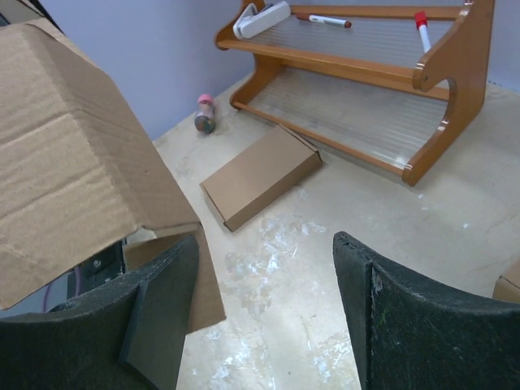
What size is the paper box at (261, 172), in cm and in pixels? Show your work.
Physical size ≈ 20.4 cm
Opposite edges: (214, 209), (305, 140)
Apparent size = √((305 - 214)² + (209 - 140)²) = 114 px
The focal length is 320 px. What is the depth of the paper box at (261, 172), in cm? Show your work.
Depth = focal length · physical size / apparent size = 320 · 20.4 / 114 = 57.3 cm
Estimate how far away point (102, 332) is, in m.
0.062
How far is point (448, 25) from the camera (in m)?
0.409
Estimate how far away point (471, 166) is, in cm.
44.6
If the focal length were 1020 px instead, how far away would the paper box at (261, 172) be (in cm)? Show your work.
Depth = focal length · physical size / apparent size = 1020 · 20.4 / 114 = 182.5 cm
